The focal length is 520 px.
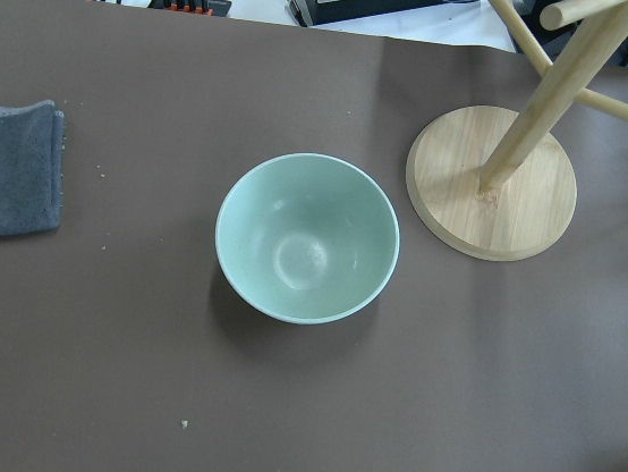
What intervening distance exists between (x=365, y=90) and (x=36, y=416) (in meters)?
0.389

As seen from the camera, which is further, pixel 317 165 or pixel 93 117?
pixel 93 117

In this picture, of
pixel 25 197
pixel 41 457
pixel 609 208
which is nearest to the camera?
pixel 41 457

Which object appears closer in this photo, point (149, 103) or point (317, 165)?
point (317, 165)

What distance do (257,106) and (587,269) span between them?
0.324 metres

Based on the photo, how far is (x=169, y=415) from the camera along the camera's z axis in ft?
1.252

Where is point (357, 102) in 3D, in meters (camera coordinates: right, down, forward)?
(0.041, -0.126, 0.497)

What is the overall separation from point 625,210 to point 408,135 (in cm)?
20.3

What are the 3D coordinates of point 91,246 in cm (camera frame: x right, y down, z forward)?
(-18.2, 0.9, 42.8)

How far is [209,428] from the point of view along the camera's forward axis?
38.0 cm

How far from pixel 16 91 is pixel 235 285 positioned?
0.300m

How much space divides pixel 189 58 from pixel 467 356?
0.370 meters

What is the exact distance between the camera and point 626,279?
44.2 centimetres

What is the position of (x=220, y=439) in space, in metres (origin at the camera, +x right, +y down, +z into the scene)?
(-0.068, 0.148, 0.377)

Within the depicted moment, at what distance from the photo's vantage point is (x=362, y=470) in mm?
374

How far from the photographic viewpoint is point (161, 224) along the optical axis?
0.439m

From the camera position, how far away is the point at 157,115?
0.480 metres

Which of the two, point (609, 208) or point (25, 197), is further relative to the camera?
point (609, 208)

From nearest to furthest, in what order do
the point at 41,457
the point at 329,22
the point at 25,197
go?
the point at 41,457, the point at 25,197, the point at 329,22

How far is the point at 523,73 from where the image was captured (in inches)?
20.48

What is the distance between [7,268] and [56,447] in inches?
5.80

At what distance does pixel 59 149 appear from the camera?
1.497ft

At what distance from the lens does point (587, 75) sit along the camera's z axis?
0.320 metres
